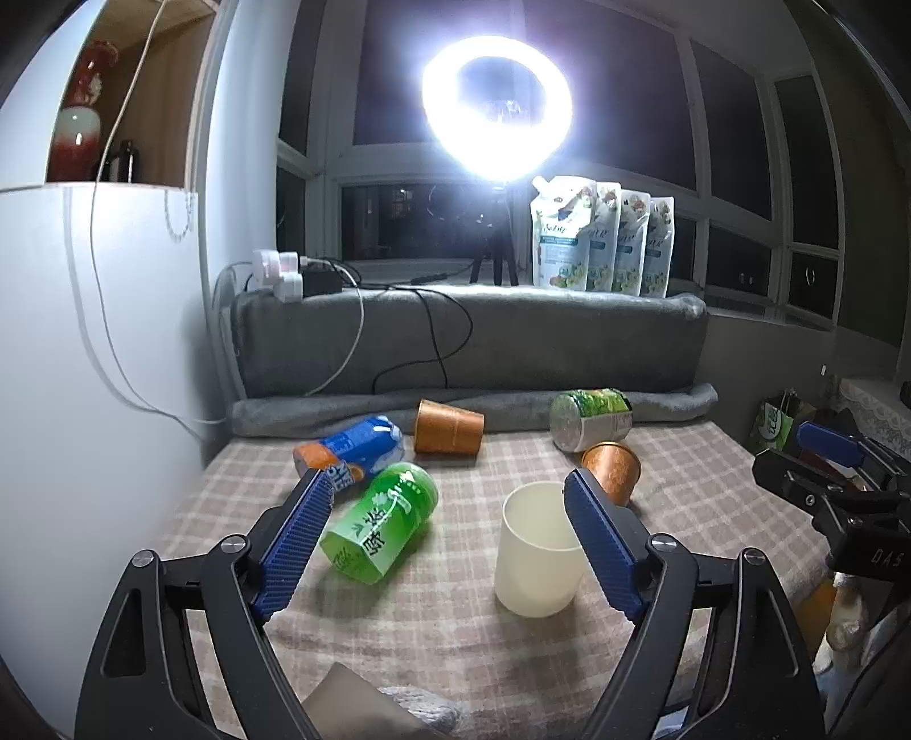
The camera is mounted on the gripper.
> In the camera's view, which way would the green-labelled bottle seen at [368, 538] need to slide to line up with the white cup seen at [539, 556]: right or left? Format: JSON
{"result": "right"}
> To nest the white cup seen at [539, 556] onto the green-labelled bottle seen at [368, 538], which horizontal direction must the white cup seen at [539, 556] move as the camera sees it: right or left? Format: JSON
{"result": "left"}
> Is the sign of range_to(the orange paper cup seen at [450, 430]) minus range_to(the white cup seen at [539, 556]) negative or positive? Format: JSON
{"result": "positive"}
